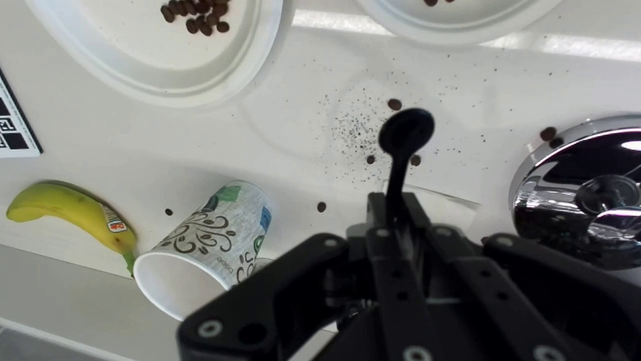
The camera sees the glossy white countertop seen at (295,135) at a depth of 0.313 m.
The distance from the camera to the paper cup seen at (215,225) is 0.299 m.
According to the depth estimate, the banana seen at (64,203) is 0.409 m from the camera.
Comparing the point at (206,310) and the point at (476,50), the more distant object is the point at (476,50).
